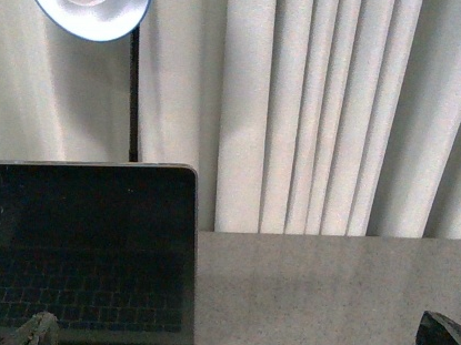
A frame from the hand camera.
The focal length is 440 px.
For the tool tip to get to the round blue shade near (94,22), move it 9.8 cm left, 3.1 cm up and 36.1 cm forward.
